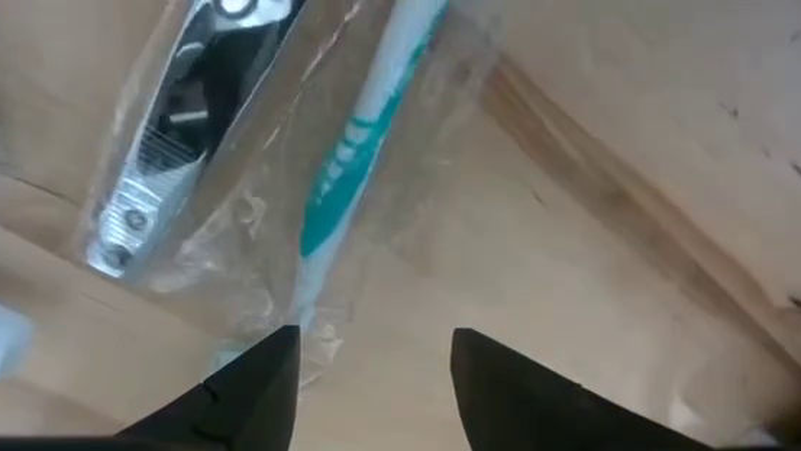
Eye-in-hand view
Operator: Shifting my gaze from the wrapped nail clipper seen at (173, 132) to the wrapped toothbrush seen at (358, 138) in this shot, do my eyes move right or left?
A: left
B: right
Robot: B: right
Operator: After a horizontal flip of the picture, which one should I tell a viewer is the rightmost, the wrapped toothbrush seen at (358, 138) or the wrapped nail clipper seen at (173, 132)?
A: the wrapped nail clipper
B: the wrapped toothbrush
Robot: A: the wrapped nail clipper
